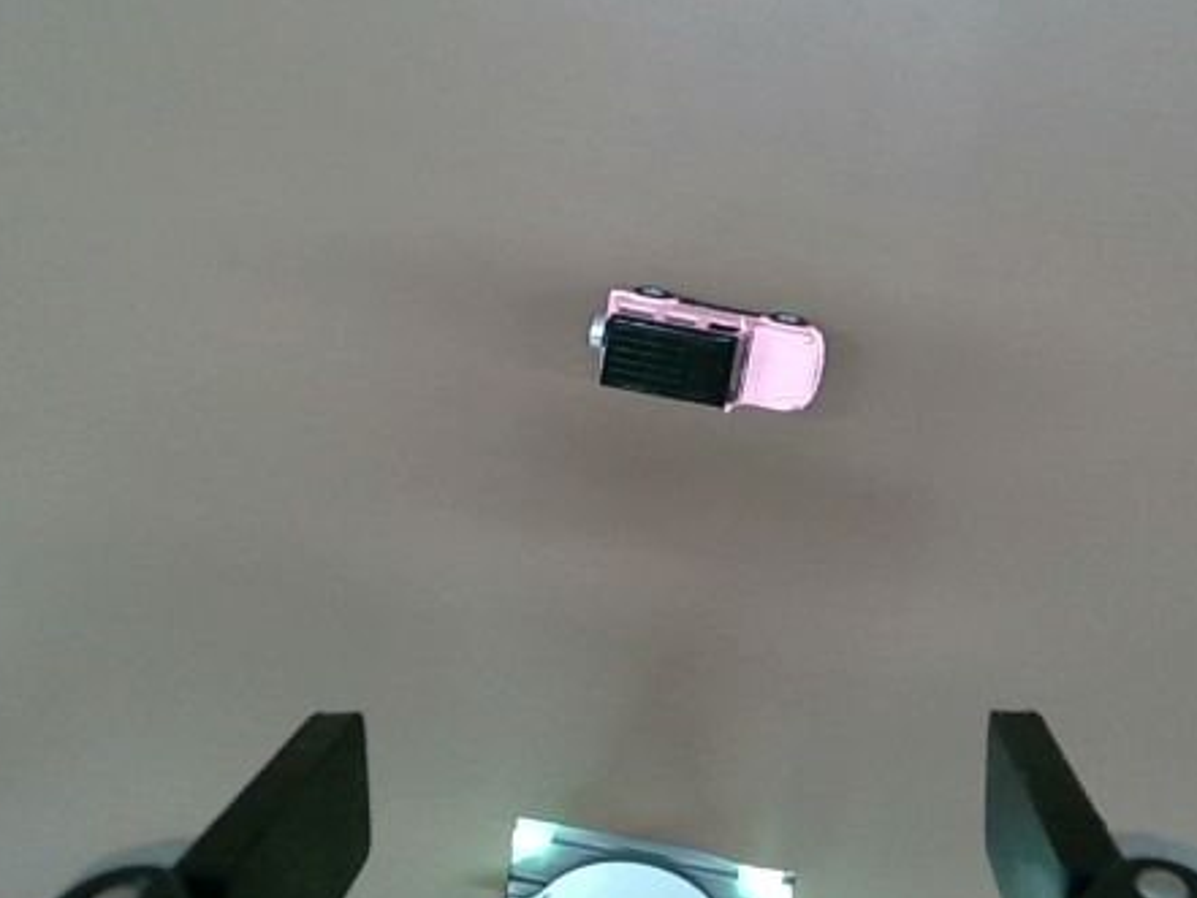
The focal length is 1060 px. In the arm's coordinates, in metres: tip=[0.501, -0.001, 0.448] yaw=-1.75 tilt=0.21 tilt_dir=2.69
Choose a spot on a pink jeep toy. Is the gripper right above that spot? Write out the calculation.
Pink jeep toy: pixel (669, 345)
Going straight down, the gripper lands at: (772, 216)
Error right in the image: about -0.055 m
Error up in the image: about -0.060 m
Image right, in the arm's axes = (cos(yaw), sin(yaw)) = (cos(-1.75), sin(-1.75)) = (-0.178, -0.984)
Image up, in the arm's axes = (-sin(yaw), cos(yaw)) = (0.984, -0.178)
Move = error right * image right + error up * image up = -0.055 * (-0.178, -0.984) + (-0.060) * (0.984, -0.178) = (-0.049, 0.065) m
Goal = tip + move = (0.501, -0.001) + (-0.049, 0.065) = (0.452, 0.064) m
Length of the move = sqrt((-0.049)^2 + 0.065^2) = 0.081 m
Lined up (within 0.02 m)? 0.081 >= 0.02, so no
